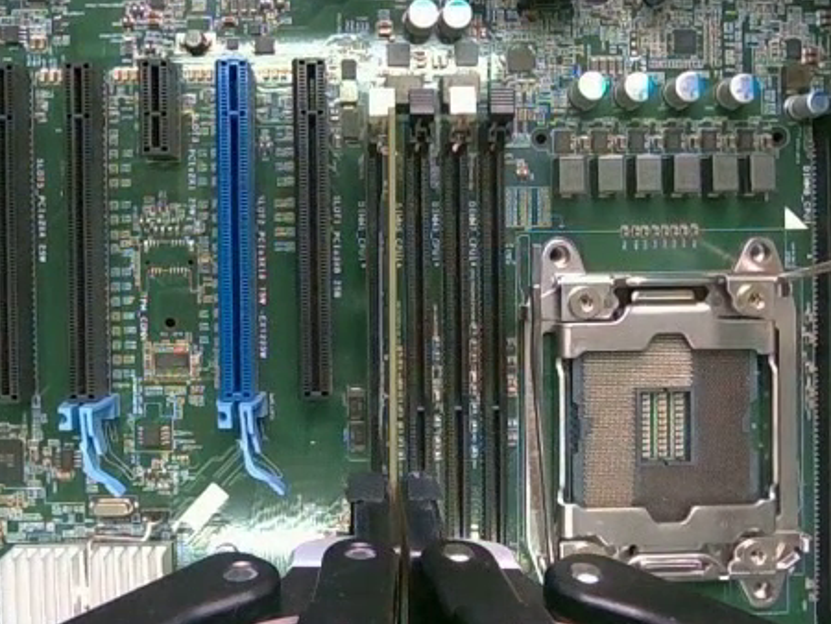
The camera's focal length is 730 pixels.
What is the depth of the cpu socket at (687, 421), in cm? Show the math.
Physical size ≈ 7.2 cm
Edges: (542, 427), (798, 417)
Size in pixels = √((798 - 542)² + (427 - 417)²) = 256 px
Depth = focal length × physical size / size in pixels = 730 × 7.2 / 256 = 20.5 cm
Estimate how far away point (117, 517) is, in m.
0.200
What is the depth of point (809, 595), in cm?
20.2
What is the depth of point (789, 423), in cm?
20.0
